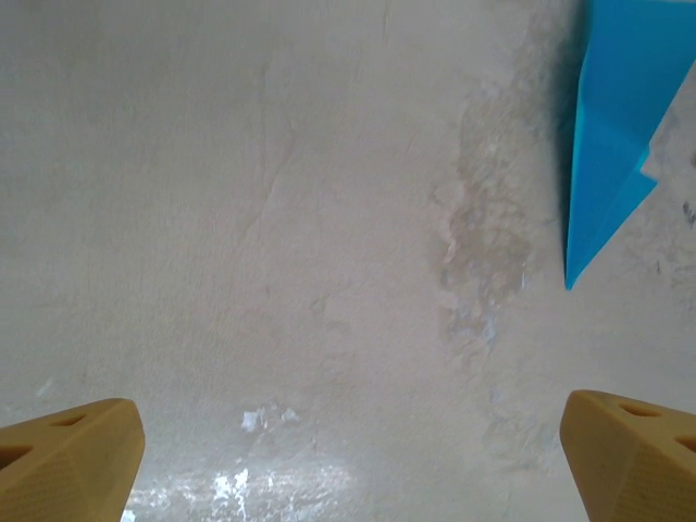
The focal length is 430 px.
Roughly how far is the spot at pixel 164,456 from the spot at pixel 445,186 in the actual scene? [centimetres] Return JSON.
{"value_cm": 19.8}
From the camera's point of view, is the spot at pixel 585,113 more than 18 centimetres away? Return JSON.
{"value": true}
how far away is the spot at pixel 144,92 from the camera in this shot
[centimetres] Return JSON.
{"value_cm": 16.9}
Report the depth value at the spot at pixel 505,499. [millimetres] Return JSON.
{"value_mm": 289}
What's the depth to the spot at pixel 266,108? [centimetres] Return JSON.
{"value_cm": 19.4}
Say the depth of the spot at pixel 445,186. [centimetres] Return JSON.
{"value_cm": 24.8}
